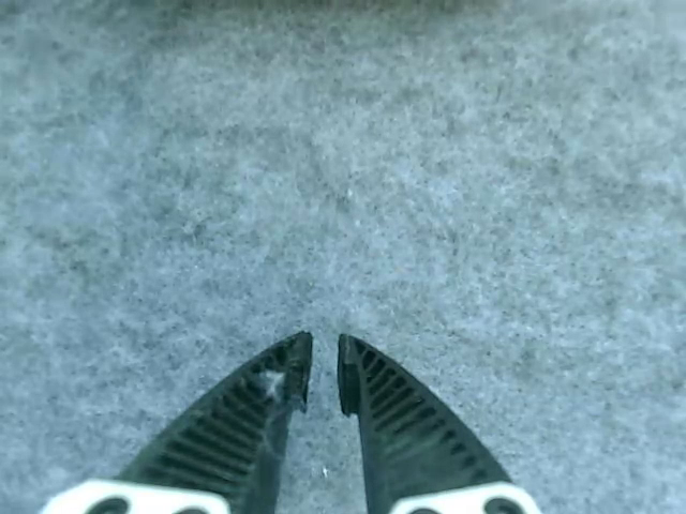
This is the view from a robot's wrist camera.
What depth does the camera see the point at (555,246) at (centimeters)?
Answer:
roughly 14.4 cm
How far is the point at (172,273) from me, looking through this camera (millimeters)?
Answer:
roughly 143 mm
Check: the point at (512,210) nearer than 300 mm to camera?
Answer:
yes
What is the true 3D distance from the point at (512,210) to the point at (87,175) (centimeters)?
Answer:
roughly 13.0 cm
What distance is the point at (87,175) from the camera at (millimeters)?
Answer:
roughly 148 mm
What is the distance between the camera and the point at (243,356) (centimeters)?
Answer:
roughly 13.9 cm
